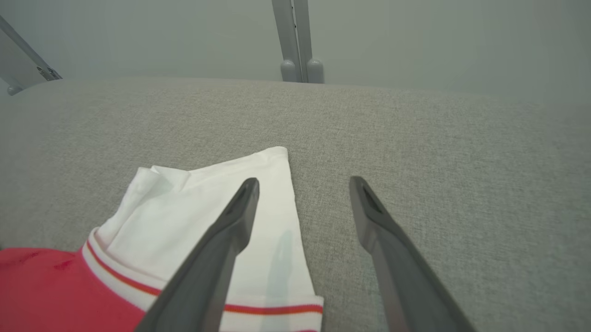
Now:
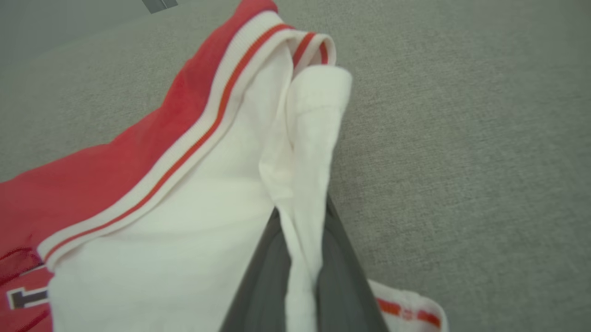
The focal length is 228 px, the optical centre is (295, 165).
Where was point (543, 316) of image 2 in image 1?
out of view
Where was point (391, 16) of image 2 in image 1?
out of view
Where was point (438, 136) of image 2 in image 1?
out of view
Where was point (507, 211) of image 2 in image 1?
out of view
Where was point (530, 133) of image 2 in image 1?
out of view
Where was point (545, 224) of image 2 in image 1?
out of view
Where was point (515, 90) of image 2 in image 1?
out of view
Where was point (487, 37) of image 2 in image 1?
out of view
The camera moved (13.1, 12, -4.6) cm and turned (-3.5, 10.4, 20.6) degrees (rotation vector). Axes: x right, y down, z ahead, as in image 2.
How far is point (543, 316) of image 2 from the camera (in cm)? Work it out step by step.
Match in image 1: out of view, so can't triangulate
Depth by eye: about 8.1 cm
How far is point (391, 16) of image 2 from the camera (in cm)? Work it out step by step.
Match in image 1: out of view, so can't triangulate
Depth by eye: about 17.9 cm
